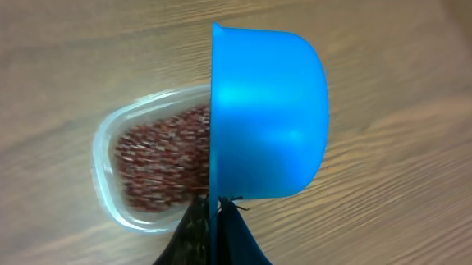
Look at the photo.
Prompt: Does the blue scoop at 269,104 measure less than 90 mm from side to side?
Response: yes

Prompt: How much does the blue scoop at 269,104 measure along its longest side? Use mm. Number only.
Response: 72

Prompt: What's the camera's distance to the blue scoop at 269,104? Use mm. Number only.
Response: 96

